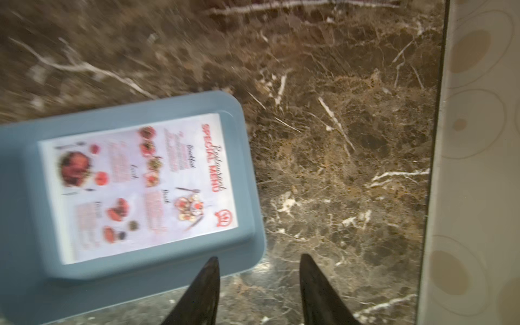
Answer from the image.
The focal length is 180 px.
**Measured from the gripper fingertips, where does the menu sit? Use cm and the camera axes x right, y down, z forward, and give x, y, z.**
[-14.7, -1.9, 12.8]

